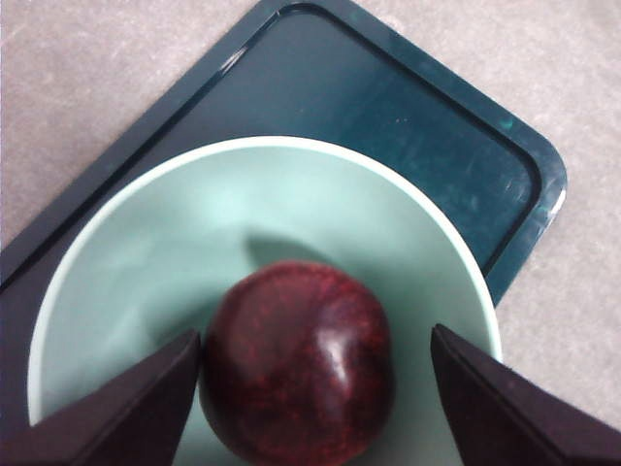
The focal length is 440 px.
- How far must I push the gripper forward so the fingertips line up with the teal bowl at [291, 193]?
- 4.0 centimeters
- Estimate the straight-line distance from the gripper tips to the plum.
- 1.9 centimeters
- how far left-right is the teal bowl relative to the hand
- 1.0 centimeters to the left
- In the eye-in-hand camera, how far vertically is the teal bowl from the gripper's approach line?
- 3.1 centimeters up
